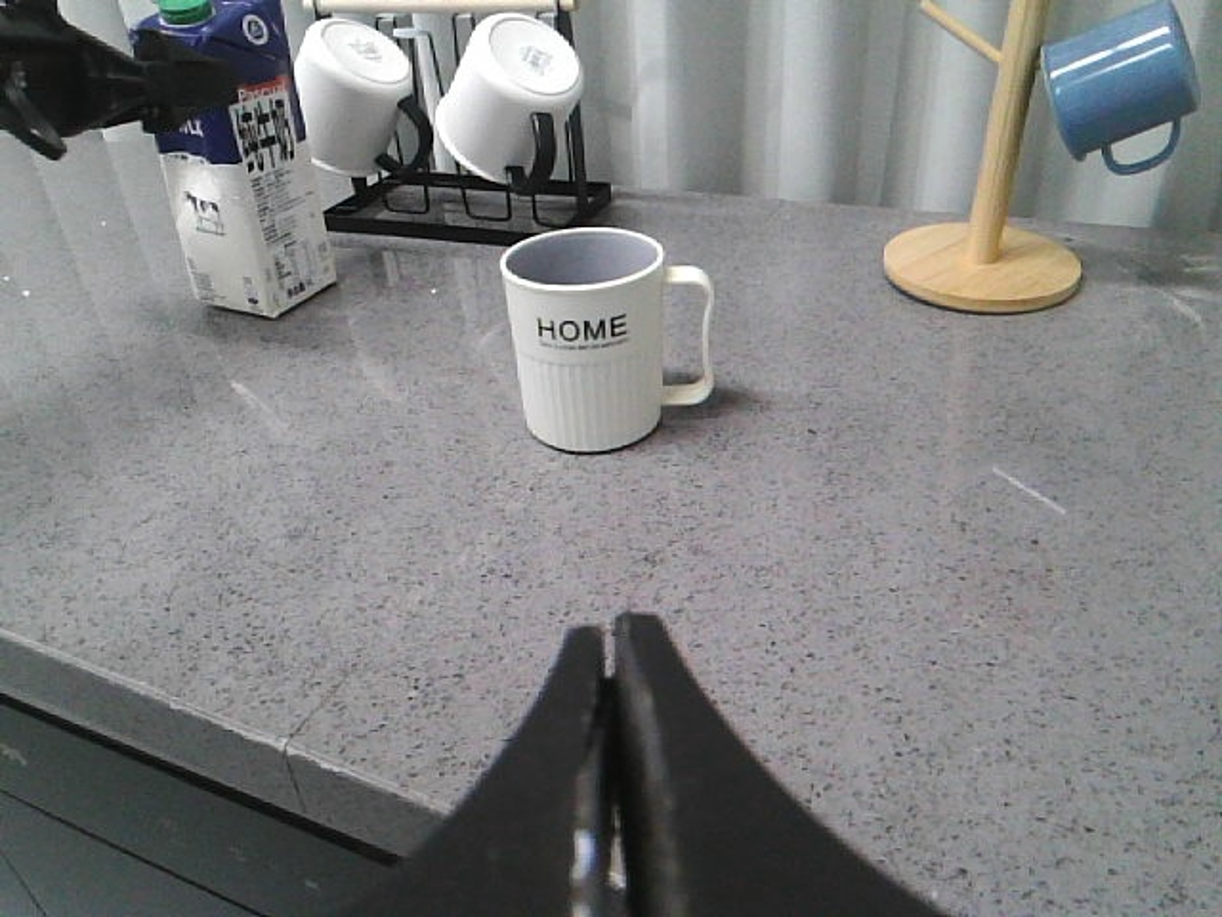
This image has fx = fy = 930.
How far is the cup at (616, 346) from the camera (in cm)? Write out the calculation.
True size ≈ 10.9 cm
Edges: (598, 228), (632, 441)
Size in pixels = sqrt((632 - 598)^2 + (441 - 228)^2) = 216 px
Depth = focal length * true size / size in pixels = 930 * 10.9 / 216 = 46.9 cm
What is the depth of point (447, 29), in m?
0.782
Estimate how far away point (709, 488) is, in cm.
44.4
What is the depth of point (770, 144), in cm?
77.2
